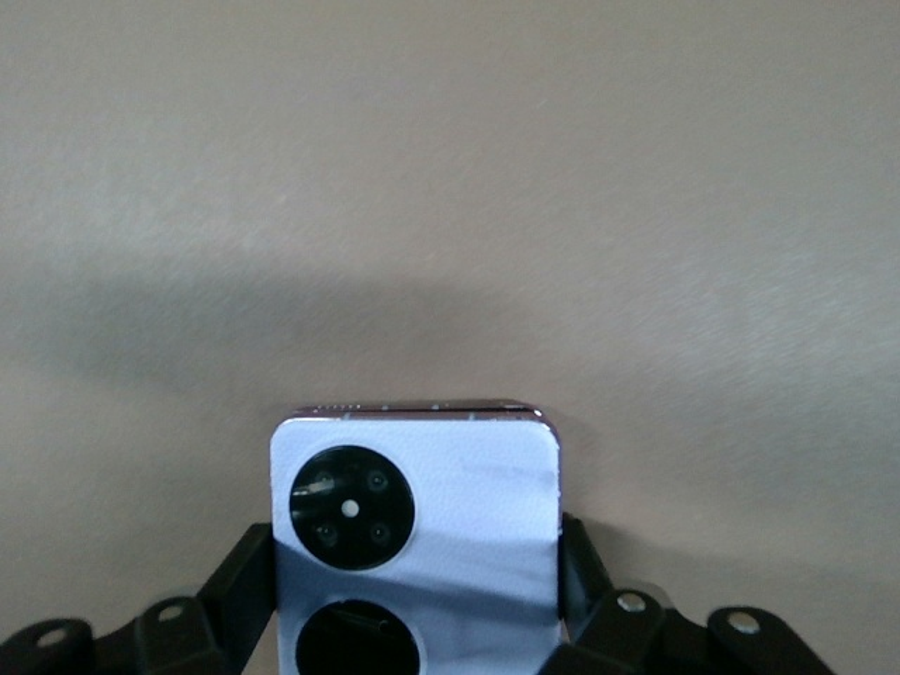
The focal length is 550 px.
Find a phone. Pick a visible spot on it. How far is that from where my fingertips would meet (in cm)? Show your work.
Where the fingertips would meet: pixel (417, 537), depth ≈ 16.4 cm
Phone: pixel (416, 513), depth ≈ 13.3 cm
Ahead = object depth - fingertip depth = 13.3 - 16.4 = -3.1 cm
Right of the fingertips ≈ 0.2 cm
Down from the fingertips ≈ -1.7 cm
Total distance = √(ahead² + right² + down²) = √((-3.1)² + 0.2² + (-1.7)²) = 3.5 cm
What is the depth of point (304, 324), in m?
0.15
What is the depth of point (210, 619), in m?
0.11
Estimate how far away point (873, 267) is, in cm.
13.9
